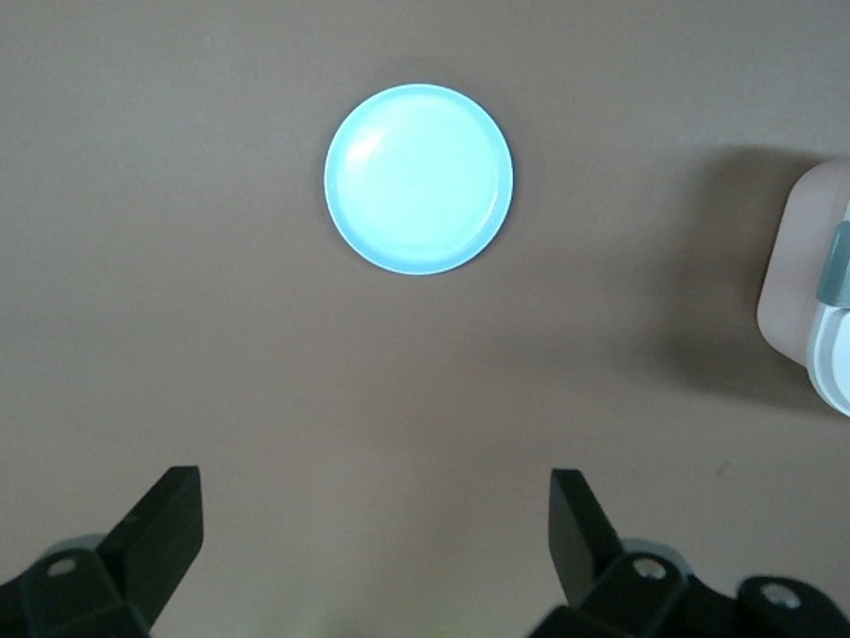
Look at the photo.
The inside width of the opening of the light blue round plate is 16.9 cm.
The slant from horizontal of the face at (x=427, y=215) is 1°.
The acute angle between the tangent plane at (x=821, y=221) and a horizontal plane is 81°.
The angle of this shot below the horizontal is 77°.
